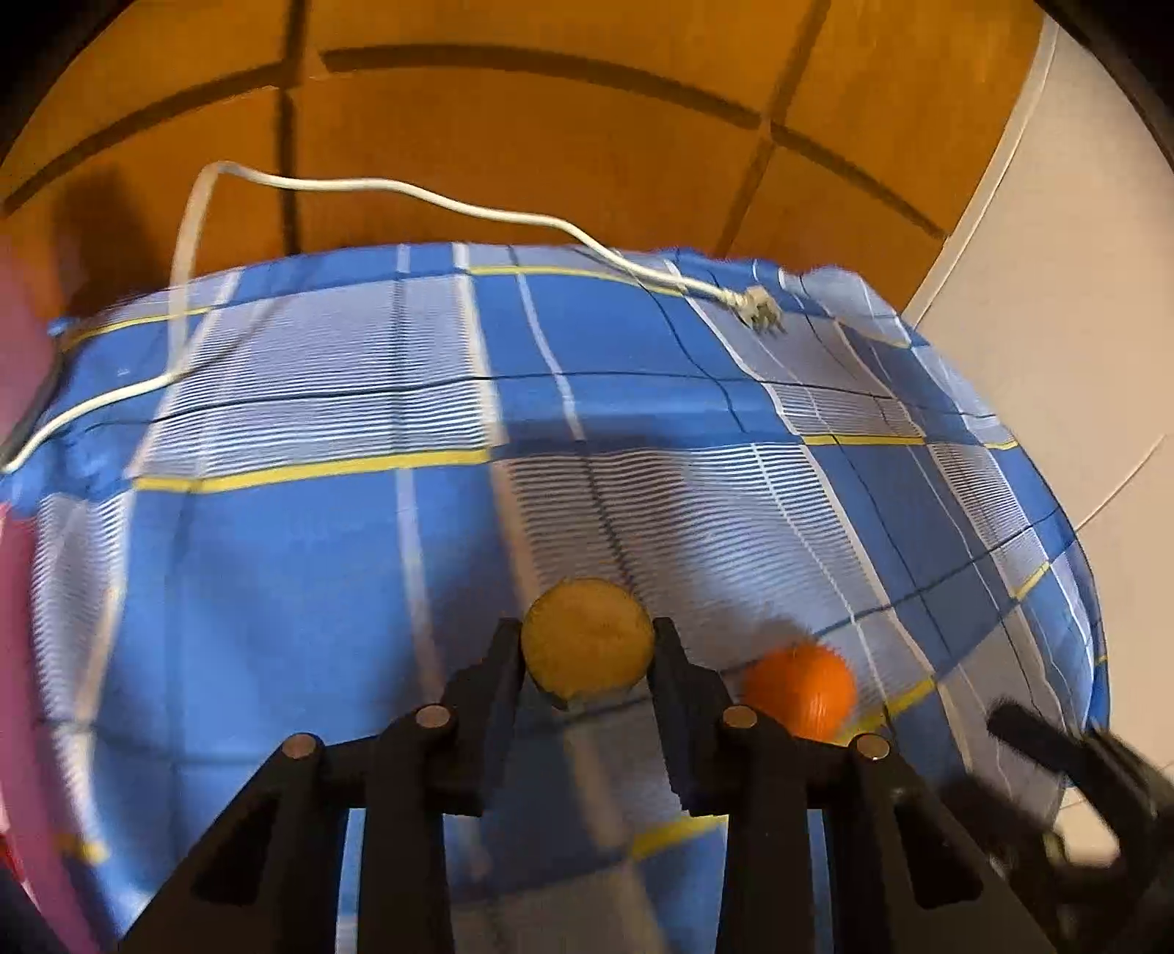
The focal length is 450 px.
distance camera the round yellow-brown fruit @ (x=585, y=634)
Report lengths in inches. Number only. 4.2
Please work out how wide the round yellow-brown fruit @ (x=585, y=634) is. Report lengths in inches. Number only. 1.3
